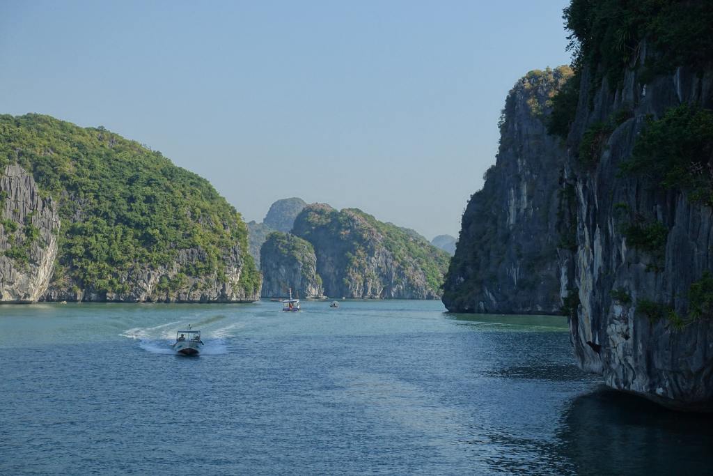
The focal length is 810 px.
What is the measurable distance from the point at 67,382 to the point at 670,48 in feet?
136

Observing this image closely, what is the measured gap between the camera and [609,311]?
42.5 m

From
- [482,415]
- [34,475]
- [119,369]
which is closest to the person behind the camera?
[34,475]

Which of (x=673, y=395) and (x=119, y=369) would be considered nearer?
(x=673, y=395)

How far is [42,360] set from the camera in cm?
6475

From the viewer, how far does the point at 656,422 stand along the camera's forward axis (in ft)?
130

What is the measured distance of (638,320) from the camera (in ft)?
128

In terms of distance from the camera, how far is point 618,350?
41.6 m

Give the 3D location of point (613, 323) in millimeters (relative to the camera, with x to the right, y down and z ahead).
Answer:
(13333, 4402, 41750)

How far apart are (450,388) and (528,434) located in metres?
15.4

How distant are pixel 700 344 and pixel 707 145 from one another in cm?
902

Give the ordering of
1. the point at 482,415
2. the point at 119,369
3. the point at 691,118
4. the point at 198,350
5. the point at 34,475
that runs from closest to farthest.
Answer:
the point at 34,475
the point at 691,118
the point at 482,415
the point at 119,369
the point at 198,350

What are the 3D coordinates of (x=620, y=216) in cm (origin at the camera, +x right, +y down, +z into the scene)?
(1336, -109, 4084)

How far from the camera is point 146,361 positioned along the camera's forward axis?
222ft

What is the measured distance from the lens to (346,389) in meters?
52.8

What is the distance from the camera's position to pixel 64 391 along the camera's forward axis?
49.6m

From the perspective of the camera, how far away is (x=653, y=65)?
40.7 m

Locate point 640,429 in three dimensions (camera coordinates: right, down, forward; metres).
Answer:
(13.48, 9.10, 38.28)

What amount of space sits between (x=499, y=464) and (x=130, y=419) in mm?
19353

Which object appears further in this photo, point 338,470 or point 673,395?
point 673,395

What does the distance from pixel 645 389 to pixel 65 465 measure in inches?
1058

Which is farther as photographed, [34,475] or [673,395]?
[673,395]

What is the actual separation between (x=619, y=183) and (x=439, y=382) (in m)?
21.8
